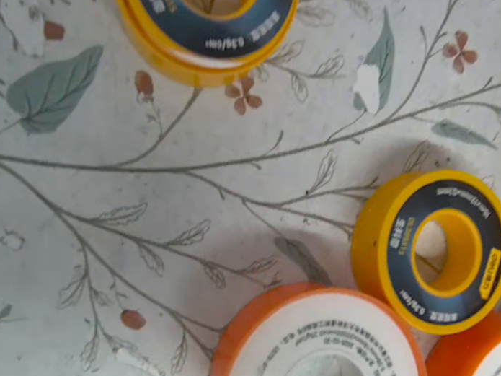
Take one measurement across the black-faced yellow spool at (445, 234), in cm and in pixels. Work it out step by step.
Actual size ~ 5.3 cm
Edge pixels: (392, 307), (483, 184)
Size in the image = sqrt((483 - 392)**2 + (307 - 184)**2) = 153 px
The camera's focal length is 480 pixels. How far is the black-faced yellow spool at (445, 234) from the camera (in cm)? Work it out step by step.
Depth = focal length * actual size / size in the image = 480 * 5.3 / 153 = 16.6 cm
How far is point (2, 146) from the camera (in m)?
0.148
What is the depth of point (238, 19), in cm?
14.5
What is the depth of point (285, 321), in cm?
15.2
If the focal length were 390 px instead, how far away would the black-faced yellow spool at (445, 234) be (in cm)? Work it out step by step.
Depth = focal length * actual size / size in the image = 390 * 5.3 / 153 = 13.5 cm
